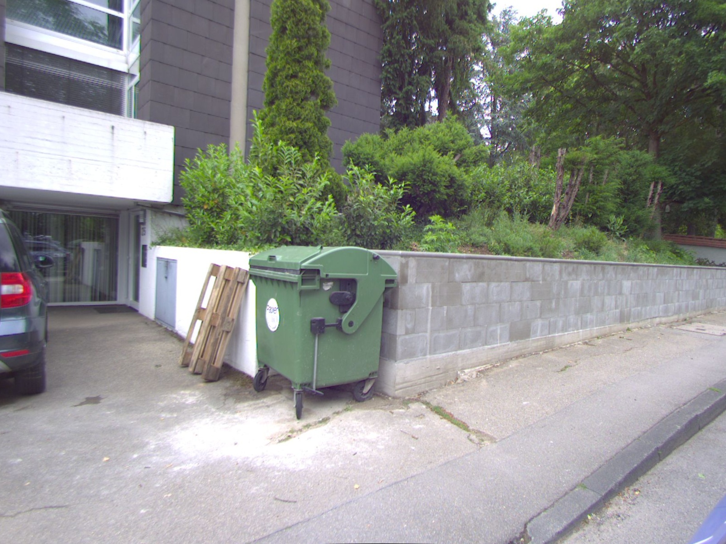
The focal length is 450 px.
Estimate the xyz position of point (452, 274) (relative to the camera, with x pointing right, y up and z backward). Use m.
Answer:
(0.99, -0.03, -4.92)

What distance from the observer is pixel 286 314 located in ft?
13.4

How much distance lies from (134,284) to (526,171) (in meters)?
10.4

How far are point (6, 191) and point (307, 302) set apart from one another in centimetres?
687

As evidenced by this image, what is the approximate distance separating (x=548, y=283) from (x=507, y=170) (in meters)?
6.57

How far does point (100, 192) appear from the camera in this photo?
760 centimetres

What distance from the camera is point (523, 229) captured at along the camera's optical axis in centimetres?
968

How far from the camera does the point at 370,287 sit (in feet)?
13.3

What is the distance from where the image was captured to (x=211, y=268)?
552 centimetres

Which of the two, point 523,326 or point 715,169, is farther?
point 715,169

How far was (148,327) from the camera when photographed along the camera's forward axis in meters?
7.63

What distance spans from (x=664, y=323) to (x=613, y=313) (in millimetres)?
2252

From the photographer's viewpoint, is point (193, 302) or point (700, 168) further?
point (700, 168)

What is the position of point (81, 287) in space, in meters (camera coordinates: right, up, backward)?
(-6.10, -0.33, -10.08)

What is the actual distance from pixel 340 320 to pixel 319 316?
23cm

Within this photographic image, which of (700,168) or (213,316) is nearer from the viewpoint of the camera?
(213,316)

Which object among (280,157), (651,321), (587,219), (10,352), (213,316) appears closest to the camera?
(10,352)

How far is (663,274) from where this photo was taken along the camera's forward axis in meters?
9.03

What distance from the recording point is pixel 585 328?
6.96 meters

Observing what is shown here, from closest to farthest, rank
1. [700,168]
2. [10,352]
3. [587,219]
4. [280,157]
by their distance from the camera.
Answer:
[10,352] → [280,157] → [587,219] → [700,168]

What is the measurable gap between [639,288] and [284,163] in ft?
22.6

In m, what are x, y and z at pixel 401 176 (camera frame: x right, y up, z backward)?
(0.65, 1.55, -7.50)

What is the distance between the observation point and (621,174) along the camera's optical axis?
14181 mm
